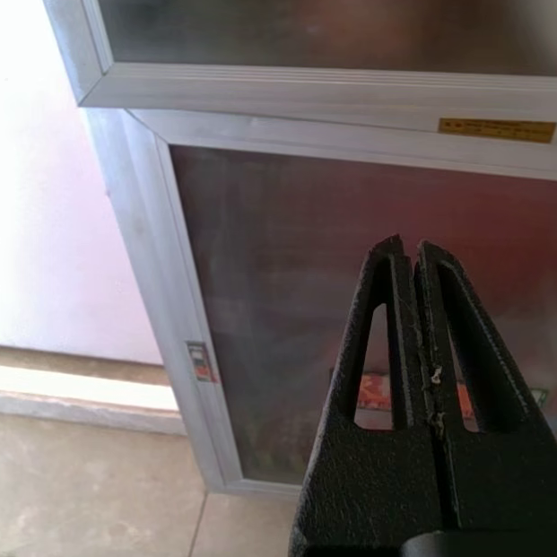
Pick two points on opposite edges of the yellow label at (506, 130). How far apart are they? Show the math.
Physical size ≈ 8.8 cm
Opposite edges: (439, 127), (553, 133)
Size in the image = √((553 - 439)² + (133 - 127)²) = 114 px
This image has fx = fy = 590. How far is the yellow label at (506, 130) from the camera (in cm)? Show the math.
Depth = focal length · physical size / size in the image = 590 · 8.8 / 114 = 45.5 cm
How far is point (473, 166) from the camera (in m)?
0.478
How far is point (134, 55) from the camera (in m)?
0.444
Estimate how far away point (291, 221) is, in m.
0.549
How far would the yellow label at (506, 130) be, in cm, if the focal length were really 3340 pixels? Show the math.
Depth = focal length · physical size / size in the image = 3340 · 8.8 / 114 = 257.8 cm
